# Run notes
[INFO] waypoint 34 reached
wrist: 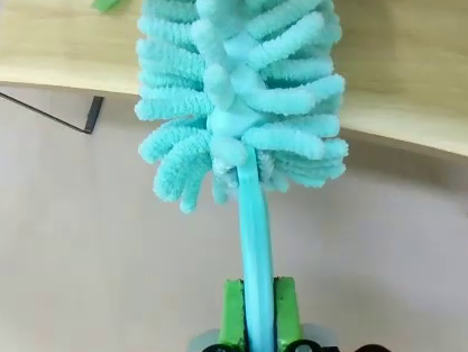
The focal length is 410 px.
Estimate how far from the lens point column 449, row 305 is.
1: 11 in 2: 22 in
1
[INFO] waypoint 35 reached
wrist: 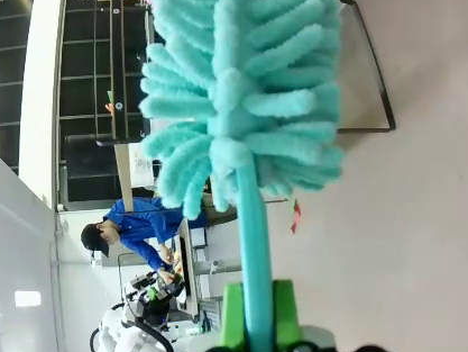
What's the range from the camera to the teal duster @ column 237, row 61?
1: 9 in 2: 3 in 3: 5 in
3
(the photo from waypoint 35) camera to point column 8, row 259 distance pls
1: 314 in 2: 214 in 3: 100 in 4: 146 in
4
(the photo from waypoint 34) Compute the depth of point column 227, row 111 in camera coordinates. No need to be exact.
5 in
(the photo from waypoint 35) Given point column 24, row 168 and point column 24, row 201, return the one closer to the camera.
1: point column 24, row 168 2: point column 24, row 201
2
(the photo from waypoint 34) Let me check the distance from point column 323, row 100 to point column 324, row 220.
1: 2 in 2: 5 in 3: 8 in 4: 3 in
3
